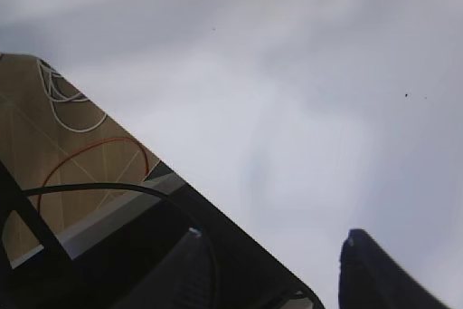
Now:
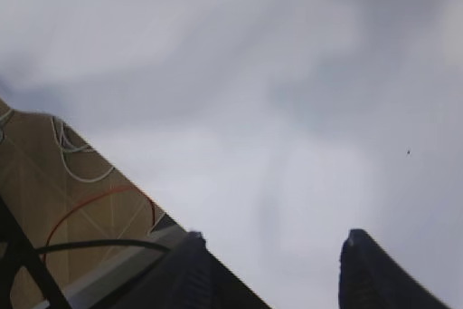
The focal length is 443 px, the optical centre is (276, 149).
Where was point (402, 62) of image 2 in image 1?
out of view
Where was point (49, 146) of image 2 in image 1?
[38, 96]
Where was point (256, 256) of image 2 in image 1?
[250, 200]
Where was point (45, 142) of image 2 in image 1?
[34, 92]
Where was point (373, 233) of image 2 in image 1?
[368, 176]
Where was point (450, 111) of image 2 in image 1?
[451, 52]
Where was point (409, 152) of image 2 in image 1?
[407, 94]
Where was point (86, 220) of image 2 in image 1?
[79, 171]
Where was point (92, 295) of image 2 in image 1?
[88, 241]
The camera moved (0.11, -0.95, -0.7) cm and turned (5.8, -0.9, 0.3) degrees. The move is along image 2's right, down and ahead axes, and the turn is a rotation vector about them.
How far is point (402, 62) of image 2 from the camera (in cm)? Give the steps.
In image 1: out of view, so can't triangulate
Estimated depth ≈ 34.8 cm
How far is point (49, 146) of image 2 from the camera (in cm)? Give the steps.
In image 1: (38, 96)
Lens distortion: small
Without the rotation = (38, 96) rotated by (-5.8, 0.9, -0.3) degrees = (48, 143)
Shift in y = 143 - 146 = -3 px, too small to triangulate
Estimated depth ≈ 138.5 cm
